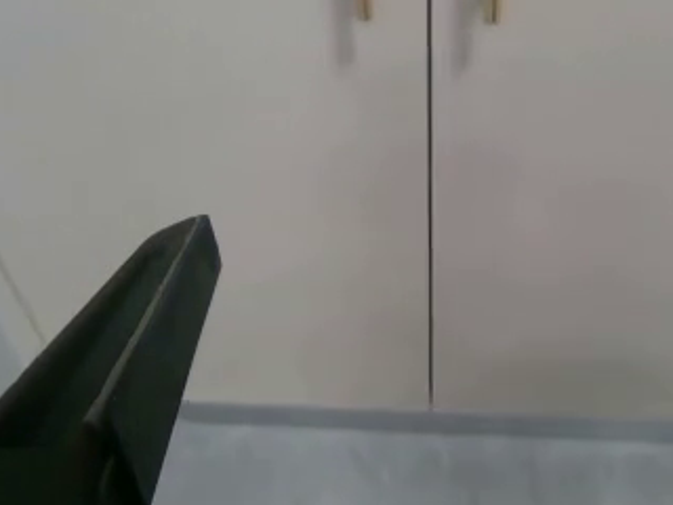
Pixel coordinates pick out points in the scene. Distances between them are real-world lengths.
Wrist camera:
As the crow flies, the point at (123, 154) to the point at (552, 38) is 33.9 cm.
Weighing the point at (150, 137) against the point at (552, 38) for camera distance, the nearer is the point at (552, 38).
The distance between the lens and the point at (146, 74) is 51.0 cm.
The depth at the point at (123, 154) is 56.2 cm.
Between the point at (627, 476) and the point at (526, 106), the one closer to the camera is the point at (526, 106).
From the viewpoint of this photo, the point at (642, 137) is 48.5 cm away.
